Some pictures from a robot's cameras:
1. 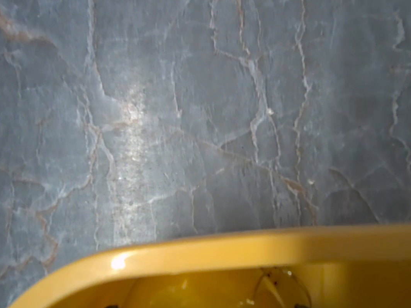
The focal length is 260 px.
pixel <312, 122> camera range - 11.4 cm.
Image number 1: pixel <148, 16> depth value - 12.8 cm.
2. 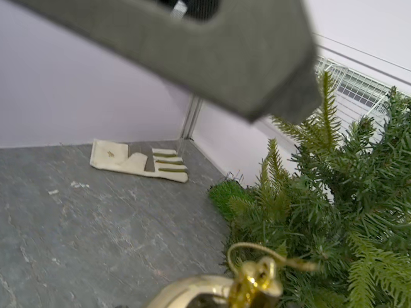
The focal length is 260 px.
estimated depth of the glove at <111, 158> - 69.3 cm.
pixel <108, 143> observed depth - 74.5 cm.
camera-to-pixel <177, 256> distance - 50.9 cm.
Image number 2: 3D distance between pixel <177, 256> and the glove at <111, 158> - 32.4 cm.
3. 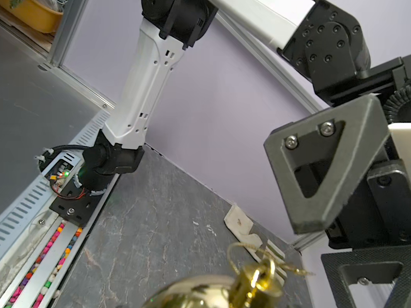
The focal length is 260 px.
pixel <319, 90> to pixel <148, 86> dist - 27.3 cm.
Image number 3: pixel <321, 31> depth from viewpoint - 22.9 cm.
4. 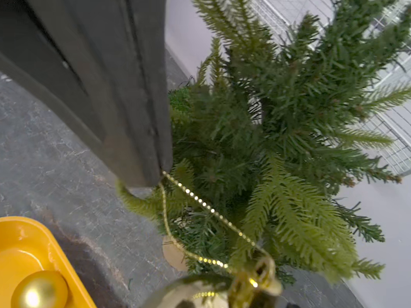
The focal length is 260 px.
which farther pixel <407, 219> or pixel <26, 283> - Pixel <407, 219>.
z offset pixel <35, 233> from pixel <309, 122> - 10.4 cm.
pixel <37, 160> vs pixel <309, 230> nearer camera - Pixel <309, 230>.
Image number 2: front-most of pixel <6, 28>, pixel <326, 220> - Pixel <326, 220>.
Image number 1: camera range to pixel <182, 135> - 12.0 cm.
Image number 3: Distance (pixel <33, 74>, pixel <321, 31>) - 68.2 cm.
